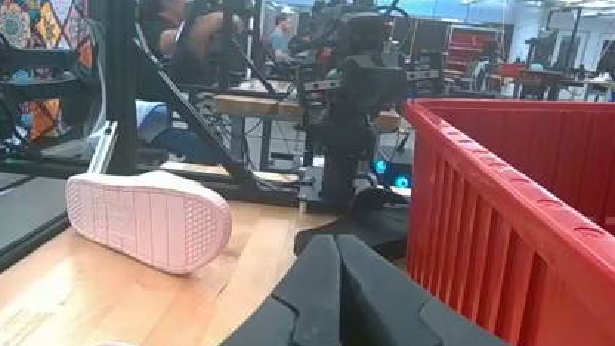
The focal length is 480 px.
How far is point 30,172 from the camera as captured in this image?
2.628ft

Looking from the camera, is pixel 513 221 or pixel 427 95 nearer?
pixel 513 221

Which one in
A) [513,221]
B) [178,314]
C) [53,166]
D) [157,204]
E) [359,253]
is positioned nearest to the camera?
[359,253]

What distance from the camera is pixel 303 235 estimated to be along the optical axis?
0.587 m

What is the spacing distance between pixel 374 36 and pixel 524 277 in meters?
0.443

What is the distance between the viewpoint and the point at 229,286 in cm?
50.5

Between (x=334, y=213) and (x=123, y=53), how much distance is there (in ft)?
1.358

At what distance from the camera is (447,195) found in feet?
1.166

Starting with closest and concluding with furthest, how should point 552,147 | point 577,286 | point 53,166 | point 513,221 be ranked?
point 577,286 < point 513,221 < point 552,147 < point 53,166

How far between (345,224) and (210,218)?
218 millimetres

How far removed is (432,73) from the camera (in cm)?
61.4

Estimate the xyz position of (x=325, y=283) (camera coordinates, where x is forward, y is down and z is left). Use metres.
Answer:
(0.082, 0.019, -0.003)

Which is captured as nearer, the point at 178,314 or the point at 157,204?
the point at 178,314

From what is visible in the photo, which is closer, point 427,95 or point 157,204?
point 157,204

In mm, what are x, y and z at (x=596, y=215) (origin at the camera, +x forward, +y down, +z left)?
(599, 52, -353)

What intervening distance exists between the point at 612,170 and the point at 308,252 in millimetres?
610

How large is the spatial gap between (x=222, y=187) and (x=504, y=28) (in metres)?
5.508

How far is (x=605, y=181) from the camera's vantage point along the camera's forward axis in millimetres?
590

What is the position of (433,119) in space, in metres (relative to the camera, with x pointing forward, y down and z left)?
(0.421, -0.046, -0.108)

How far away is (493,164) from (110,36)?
0.653 meters

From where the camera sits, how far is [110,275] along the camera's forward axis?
0.502 meters

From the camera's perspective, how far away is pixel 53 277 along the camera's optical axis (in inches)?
19.20

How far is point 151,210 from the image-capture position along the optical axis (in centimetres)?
51.2
